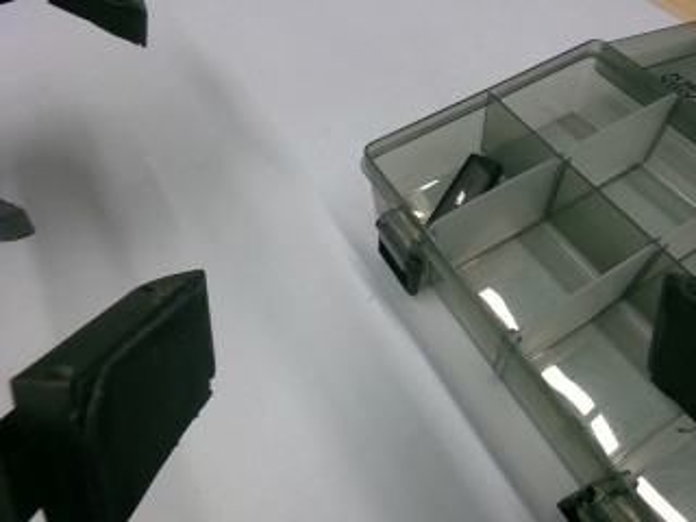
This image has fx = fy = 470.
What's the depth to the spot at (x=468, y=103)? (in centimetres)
20.4 cm
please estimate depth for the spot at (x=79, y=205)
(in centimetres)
25.7 cm
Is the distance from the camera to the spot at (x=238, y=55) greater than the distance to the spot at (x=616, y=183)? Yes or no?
yes
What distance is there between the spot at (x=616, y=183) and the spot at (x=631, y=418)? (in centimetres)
11.2 cm
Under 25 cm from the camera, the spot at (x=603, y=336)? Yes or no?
yes
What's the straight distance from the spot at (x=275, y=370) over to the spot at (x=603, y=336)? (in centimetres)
13.2 cm
